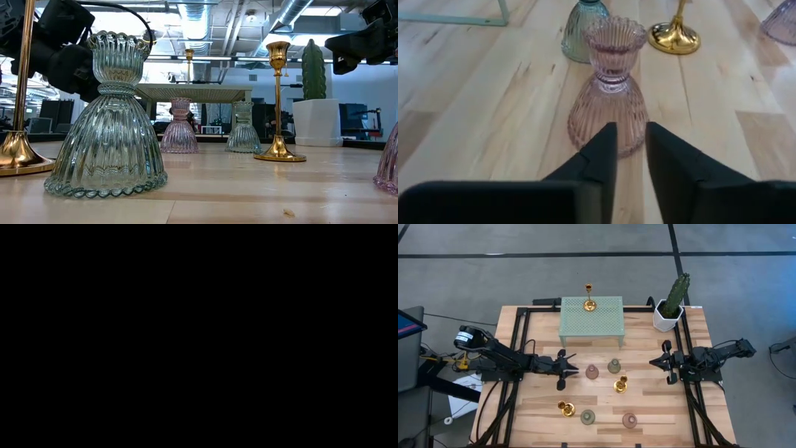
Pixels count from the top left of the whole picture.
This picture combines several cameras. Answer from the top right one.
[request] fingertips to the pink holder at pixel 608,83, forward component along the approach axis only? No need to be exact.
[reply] 6 centimetres
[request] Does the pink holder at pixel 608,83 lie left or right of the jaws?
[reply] left
